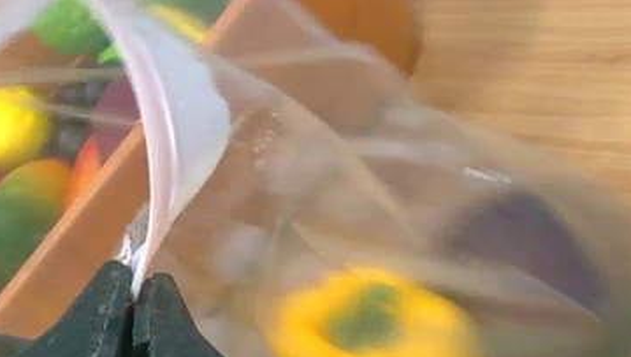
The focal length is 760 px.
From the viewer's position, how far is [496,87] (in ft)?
1.572

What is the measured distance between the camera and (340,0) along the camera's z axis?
1.379ft

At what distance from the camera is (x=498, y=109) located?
1.548 ft

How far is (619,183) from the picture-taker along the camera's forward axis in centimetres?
41.9

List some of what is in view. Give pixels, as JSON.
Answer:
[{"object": "yellow pepper", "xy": [359, 329]}]

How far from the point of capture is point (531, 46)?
480mm

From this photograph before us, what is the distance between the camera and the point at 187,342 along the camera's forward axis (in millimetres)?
100
